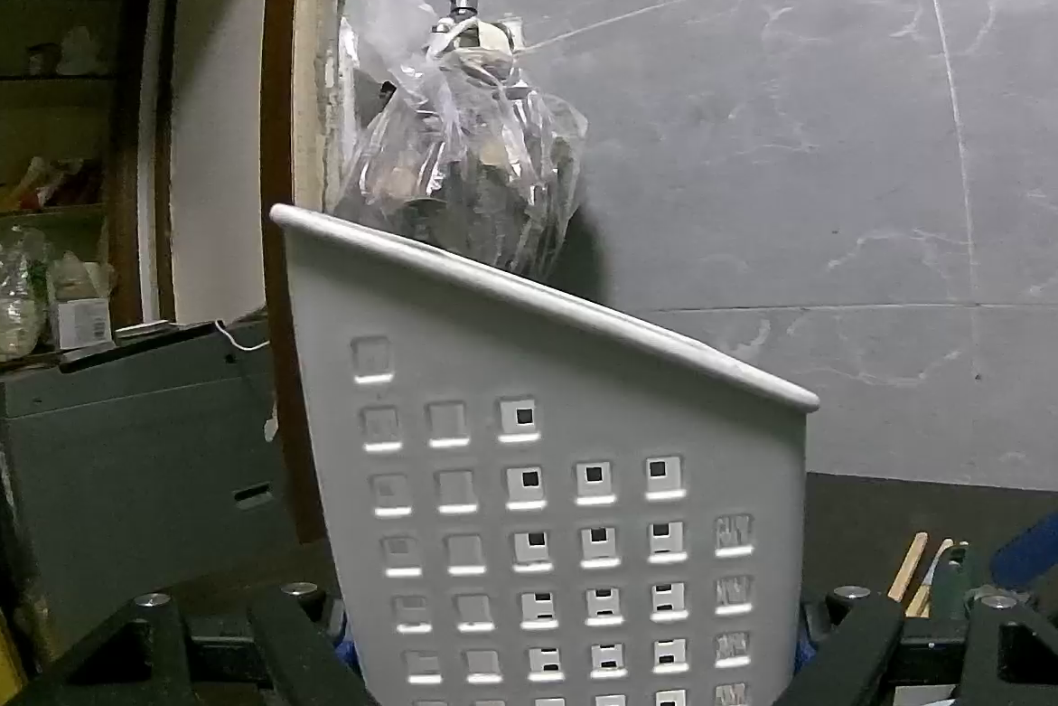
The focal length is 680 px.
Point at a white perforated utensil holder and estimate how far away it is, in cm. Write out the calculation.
Location: (572, 496)
Edge pixels: (321, 478), (805, 471)
Size in the image = sqrt((805 - 321)**2 + (478 - 471)**2) = 484 px
Actual size ~ 7.4 cm
Depth = focal length * actual size / size in the image = 680 * 7.4 / 484 = 10.4 cm
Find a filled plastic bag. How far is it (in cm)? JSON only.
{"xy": [461, 200], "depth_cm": 48.9}
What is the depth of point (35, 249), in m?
1.321
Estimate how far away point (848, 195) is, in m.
0.504
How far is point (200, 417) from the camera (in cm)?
96.7
